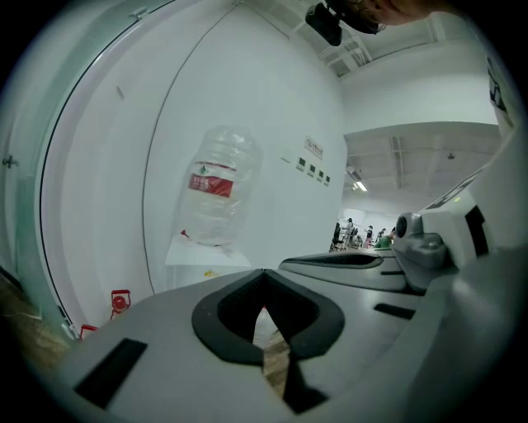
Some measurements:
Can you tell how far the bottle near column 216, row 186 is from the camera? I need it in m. I'd say 0.372 m.
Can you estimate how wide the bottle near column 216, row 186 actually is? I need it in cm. It measures about 23.3 cm.
